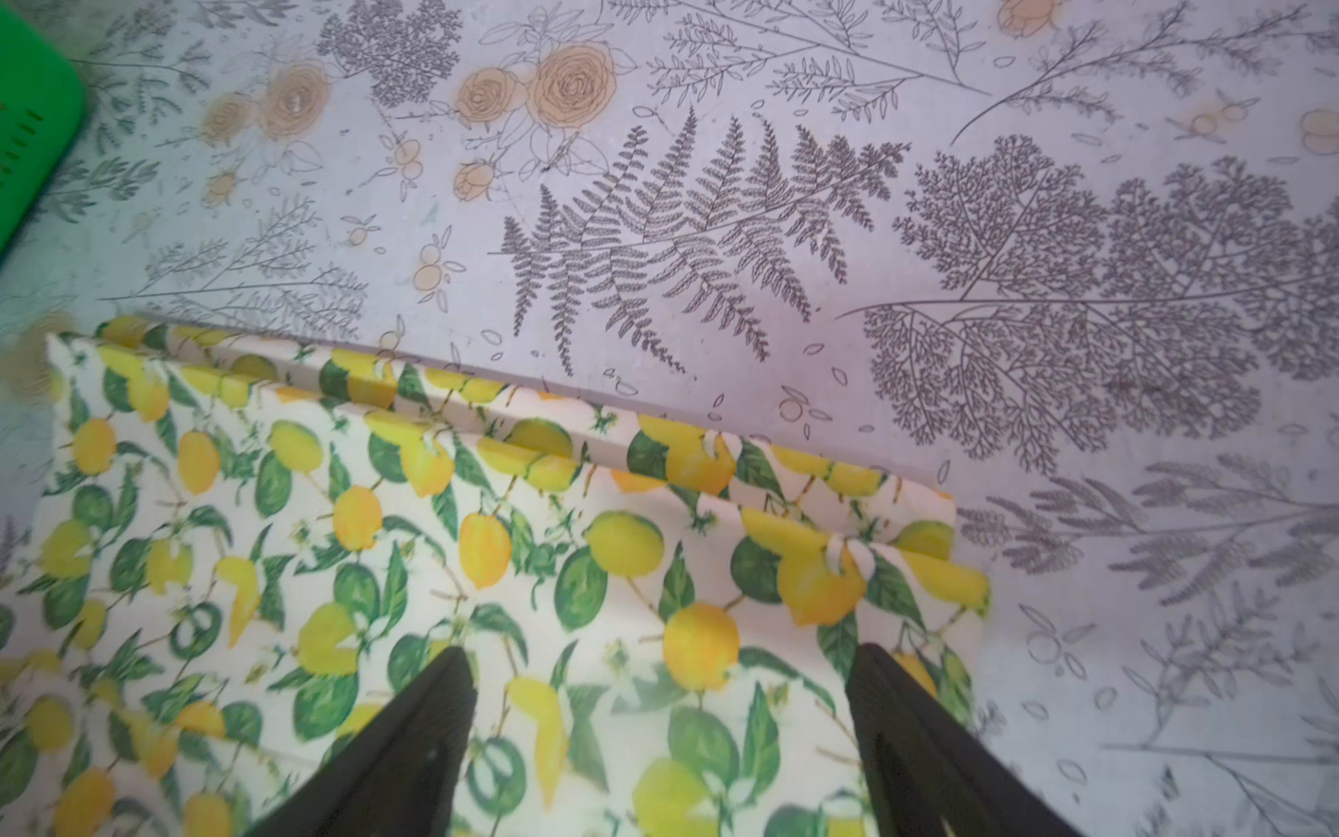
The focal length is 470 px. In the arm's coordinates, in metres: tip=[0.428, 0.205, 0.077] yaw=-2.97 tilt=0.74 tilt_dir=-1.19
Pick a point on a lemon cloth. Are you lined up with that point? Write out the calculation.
Lemon cloth: at (309, 513)
Going straight down, the gripper lands at: (694, 632)
Gap right in the image: about -0.155 m
Gap up in the image: about 0.034 m
Image right, in the arm's axes = (cos(yaw), sin(yaw)) = (cos(-2.97), sin(-2.97)) = (-0.985, -0.171)
Image up, in the arm's axes = (-sin(yaw), cos(yaw)) = (0.171, -0.985)
Move = gap right * image right + gap up * image up = -0.155 * (-0.985, -0.171) + 0.034 * (0.171, -0.985) = (0.158, -0.007) m
Target = tip + move = (0.428, 0.205) + (0.158, -0.007) = (0.586, 0.198) m
Length of the move = sqrt(0.158^2 + (-0.007)^2) = 0.158 m
Lined up (within 0.02 m)? 0.158 >= 0.02, so no
